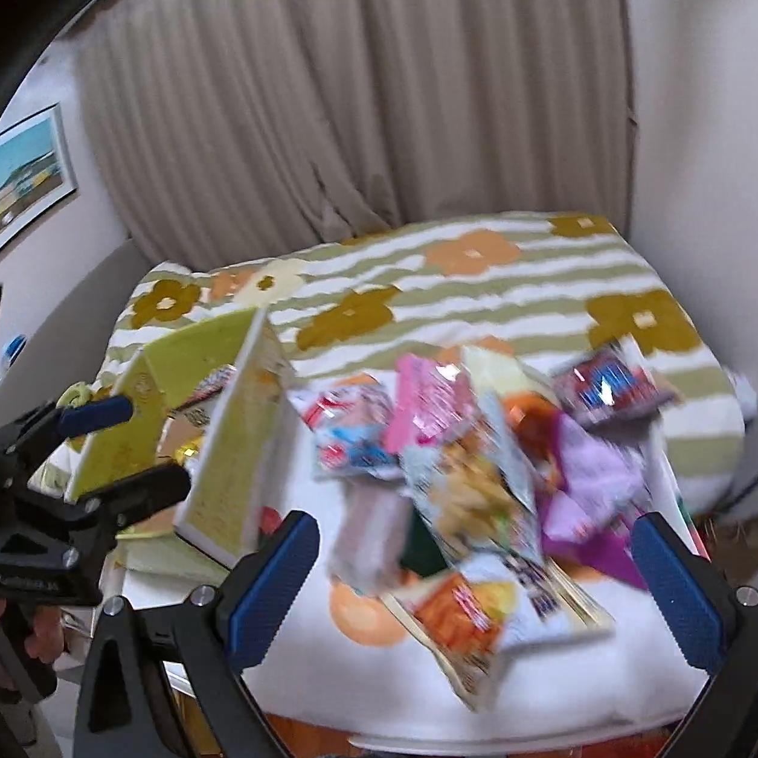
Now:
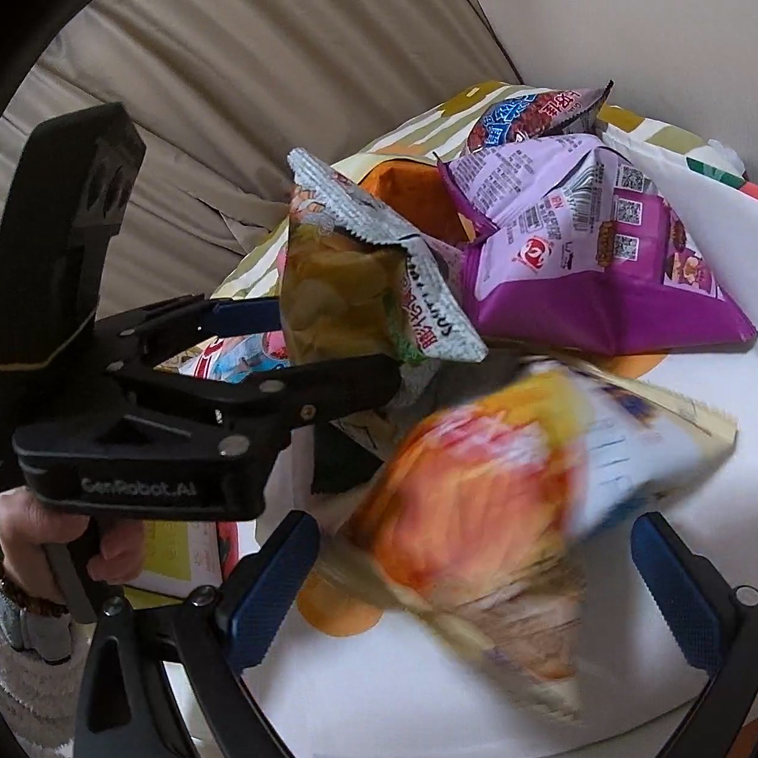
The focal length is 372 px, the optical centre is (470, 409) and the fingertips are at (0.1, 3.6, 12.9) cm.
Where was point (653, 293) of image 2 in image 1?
[618, 551]
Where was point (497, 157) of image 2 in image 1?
[592, 451]
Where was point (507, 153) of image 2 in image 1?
[597, 449]
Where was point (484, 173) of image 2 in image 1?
[580, 453]
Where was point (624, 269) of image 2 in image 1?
[612, 536]
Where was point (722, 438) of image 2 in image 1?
[599, 625]
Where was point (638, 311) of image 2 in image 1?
[608, 554]
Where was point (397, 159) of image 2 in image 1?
[537, 394]
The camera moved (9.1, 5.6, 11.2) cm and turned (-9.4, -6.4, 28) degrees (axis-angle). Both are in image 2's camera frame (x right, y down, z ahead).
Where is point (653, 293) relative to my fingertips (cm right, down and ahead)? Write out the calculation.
Match in image 1: (618, 551)
Lens distortion: too large to triangulate
Depth: about 15.0 cm
Right of the camera: about 8.4 cm
Down from the camera: about -5.3 cm
Offset = (right, down, depth) - fingertips = (8.4, -5.3, 15.0) - (0.1, 3.6, 12.9) = (8.3, -8.9, 2.1) cm
If I closed now, would that point be between the fingertips? no
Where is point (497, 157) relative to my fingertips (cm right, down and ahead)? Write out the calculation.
Match in image 1: (592, 451)
Lens distortion: too large to triangulate
Depth: about 16.0 cm
Right of the camera: about 1.4 cm
Down from the camera: about -13.1 cm
Offset = (right, down, depth) - fingertips = (1.4, -13.1, 16.0) - (0.1, 3.6, 12.9) = (1.3, -16.7, 3.1) cm
If I closed now, would that point be between the fingertips? no
